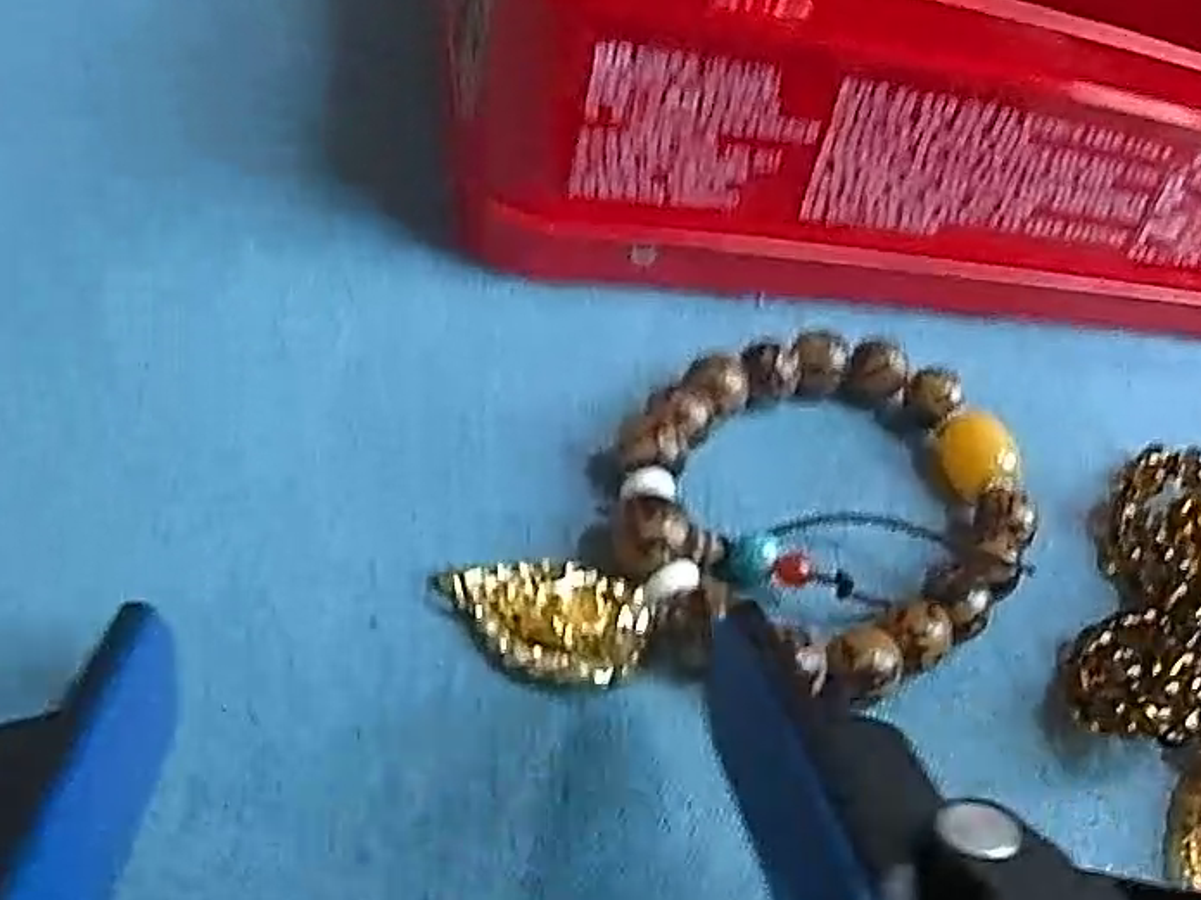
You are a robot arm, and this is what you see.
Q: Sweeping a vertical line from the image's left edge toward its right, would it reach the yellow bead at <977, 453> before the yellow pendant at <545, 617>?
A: no
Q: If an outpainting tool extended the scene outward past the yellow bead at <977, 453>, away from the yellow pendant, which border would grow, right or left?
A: right
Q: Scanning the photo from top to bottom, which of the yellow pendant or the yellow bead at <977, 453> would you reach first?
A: the yellow bead
